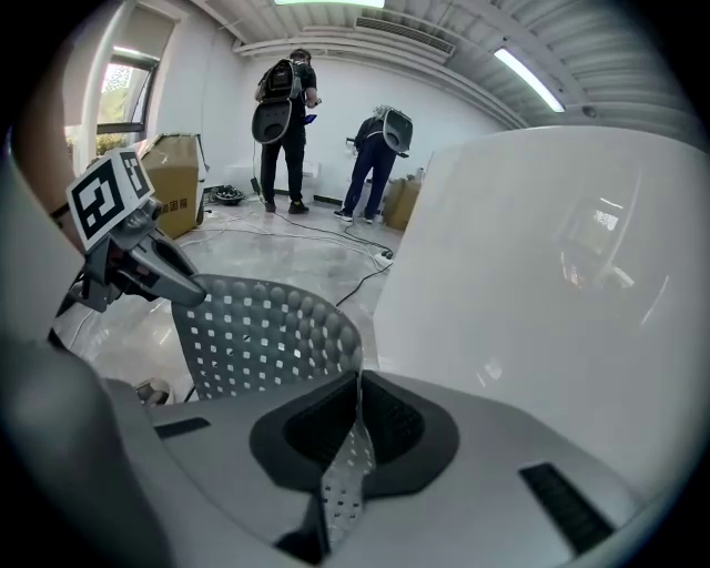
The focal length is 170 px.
Q: What is the direct line distance between the spot at pixel x=231, y=160 and the mat at x=261, y=332?
A: ~136.2 in
Q: Between the mat at x=261, y=332 and the spot at pixel x=378, y=199, what's closest to the camera?
A: The mat at x=261, y=332
Q: How far away does the spot at pixel x=466, y=295 sit from the point where this was shot?
A: ~7.9 in
Q: How far is the spot at pixel x=231, y=160 from where the picture was taken?
A: ~77.2 in
Q: For this image, determine the depth of the spot at pixel x=486, y=393.
A: ~5.3 in
Q: Please compute the straight-line distance between the spot at pixel x=466, y=295 and the spot at pixel x=460, y=231.
A: ~4.1 in
